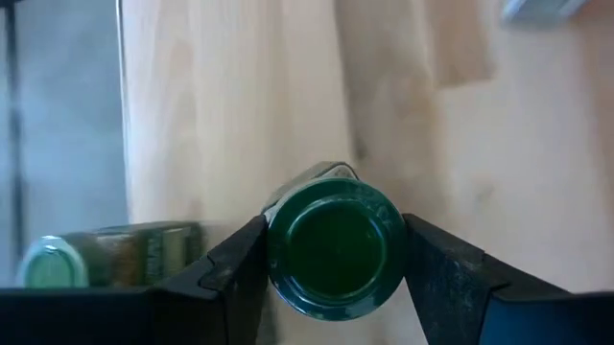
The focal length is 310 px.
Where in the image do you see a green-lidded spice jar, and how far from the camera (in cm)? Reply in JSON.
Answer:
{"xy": [334, 246], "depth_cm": 8.9}

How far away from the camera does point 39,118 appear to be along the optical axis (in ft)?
4.997

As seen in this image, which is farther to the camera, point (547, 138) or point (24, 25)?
point (24, 25)

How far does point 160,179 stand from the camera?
0.872 feet

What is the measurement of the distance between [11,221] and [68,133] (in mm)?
538

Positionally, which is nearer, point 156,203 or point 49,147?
point 156,203

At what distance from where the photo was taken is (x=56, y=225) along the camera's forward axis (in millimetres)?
1443

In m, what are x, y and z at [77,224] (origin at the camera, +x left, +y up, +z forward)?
(1.065, -0.228, 1.410)

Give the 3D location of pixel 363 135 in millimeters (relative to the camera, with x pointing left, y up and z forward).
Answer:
(-47, 34, 271)

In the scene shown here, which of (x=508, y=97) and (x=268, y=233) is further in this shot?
(x=508, y=97)

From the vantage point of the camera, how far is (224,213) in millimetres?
249

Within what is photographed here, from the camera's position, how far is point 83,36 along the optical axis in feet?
4.880

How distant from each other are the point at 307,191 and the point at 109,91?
166.6 centimetres

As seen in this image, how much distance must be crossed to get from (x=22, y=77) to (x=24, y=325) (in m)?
2.165

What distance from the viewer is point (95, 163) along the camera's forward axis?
1412mm

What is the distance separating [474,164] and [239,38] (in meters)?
0.217

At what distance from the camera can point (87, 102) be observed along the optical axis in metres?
1.452

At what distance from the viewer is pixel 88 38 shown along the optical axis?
1479 mm
